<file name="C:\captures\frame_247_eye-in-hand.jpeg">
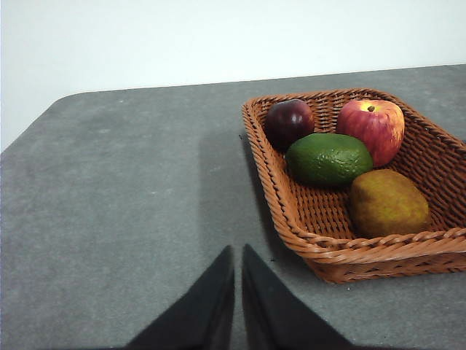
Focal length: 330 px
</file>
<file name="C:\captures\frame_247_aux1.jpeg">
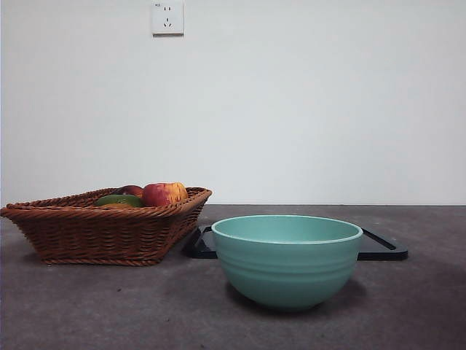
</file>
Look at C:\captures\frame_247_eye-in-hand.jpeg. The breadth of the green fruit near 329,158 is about 55 mm.
